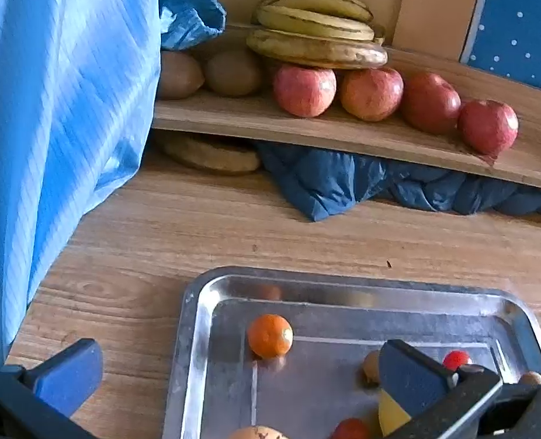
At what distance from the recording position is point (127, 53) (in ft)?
1.037

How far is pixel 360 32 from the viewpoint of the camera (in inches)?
15.19

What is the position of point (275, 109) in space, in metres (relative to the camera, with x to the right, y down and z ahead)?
(0.006, -0.107, 0.414)

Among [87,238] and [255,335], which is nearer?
[255,335]

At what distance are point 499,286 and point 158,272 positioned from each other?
0.318 meters

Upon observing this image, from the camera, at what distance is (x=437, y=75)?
1.381 feet

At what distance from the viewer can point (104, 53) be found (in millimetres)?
303

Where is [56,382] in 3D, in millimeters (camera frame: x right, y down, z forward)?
(-53, 40, 93)

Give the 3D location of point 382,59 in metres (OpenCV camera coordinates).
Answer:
(0.110, -0.154, 0.389)

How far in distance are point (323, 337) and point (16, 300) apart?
221 millimetres

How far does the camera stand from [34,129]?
235 millimetres

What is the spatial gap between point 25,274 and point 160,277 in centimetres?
10.7

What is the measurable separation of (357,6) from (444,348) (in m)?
0.332

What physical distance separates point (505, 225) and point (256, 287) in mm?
316

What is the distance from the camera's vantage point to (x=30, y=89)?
22.7 centimetres

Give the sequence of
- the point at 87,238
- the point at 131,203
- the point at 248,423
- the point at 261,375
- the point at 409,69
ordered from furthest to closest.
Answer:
the point at 409,69 → the point at 131,203 → the point at 87,238 → the point at 261,375 → the point at 248,423

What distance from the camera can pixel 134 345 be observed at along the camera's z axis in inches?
11.09

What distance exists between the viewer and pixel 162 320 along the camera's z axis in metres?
0.301

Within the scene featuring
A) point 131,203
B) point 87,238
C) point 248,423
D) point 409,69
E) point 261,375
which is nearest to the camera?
point 248,423

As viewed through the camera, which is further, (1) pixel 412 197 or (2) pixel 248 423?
(1) pixel 412 197

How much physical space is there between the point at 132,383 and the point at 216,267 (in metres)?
0.120

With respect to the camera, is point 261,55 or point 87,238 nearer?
point 87,238

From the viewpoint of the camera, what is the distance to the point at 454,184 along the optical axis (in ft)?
1.446
